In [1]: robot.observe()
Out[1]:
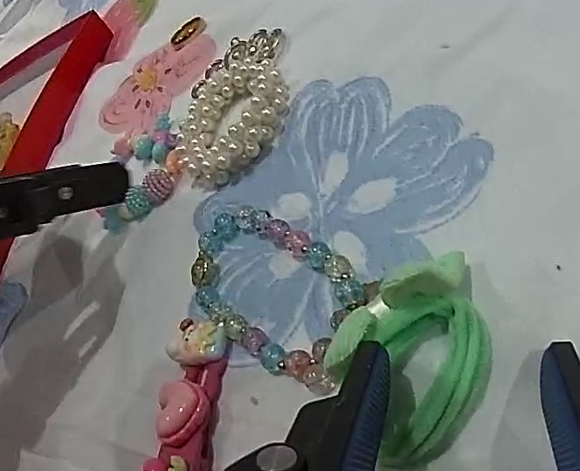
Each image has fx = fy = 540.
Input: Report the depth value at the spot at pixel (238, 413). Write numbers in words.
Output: fifteen centimetres
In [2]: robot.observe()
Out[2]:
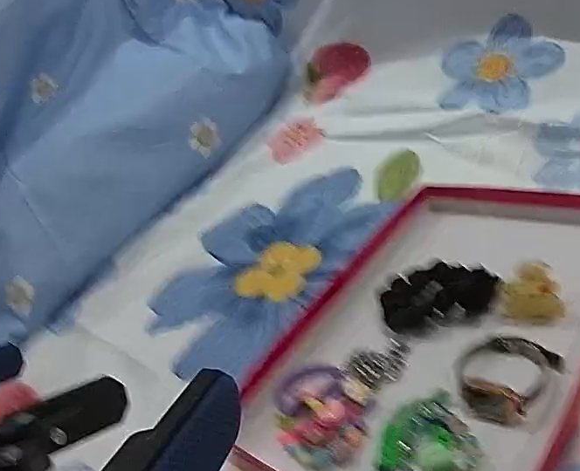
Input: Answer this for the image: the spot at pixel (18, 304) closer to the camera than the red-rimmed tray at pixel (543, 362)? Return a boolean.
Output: false
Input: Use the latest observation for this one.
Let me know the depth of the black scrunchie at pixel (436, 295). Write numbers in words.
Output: thirty-six centimetres
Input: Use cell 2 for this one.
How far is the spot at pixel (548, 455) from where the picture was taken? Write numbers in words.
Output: twenty-two centimetres
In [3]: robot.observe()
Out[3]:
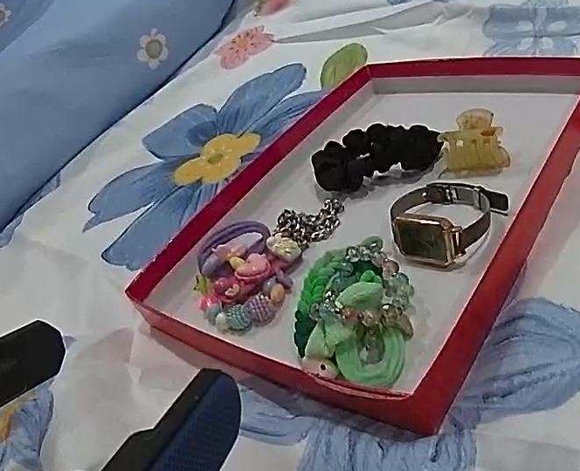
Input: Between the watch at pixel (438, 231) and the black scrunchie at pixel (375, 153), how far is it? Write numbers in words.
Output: ten centimetres
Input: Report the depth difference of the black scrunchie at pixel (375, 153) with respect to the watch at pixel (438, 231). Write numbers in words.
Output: nine centimetres
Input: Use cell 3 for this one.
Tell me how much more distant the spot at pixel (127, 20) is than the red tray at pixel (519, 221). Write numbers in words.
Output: forty-two centimetres
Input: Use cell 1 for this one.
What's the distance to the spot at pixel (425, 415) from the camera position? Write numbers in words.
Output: eleven centimetres
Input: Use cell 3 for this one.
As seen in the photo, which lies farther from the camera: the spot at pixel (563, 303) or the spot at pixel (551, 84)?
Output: the spot at pixel (551, 84)
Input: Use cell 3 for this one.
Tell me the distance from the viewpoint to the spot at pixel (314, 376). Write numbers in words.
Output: twenty centimetres
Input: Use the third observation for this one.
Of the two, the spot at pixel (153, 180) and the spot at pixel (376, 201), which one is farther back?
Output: the spot at pixel (153, 180)
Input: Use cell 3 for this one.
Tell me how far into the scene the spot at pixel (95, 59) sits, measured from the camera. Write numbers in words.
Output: sixty-three centimetres
